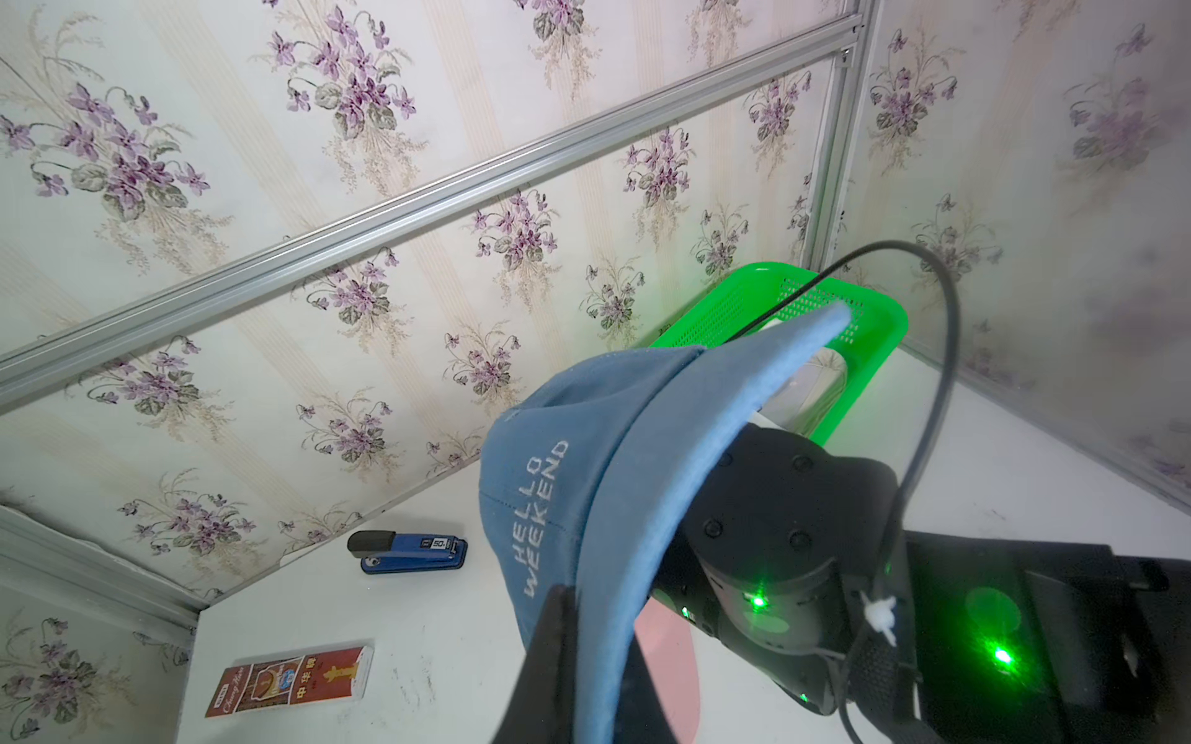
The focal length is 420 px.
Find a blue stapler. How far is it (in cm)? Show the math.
Position in the image: (386, 551)
Endpoints: (350, 552), (466, 552)
Size in pixels = 466 - 350 = 116 px
Real size ≈ 15.1 cm
Distance = focal length · real size / size in pixels = 420 · 15.1 / 116 = 54.7 cm
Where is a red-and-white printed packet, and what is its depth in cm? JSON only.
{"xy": [329, 675], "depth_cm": 49.9}
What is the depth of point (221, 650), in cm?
56.0
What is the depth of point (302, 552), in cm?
64.6
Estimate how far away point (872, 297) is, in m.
0.63
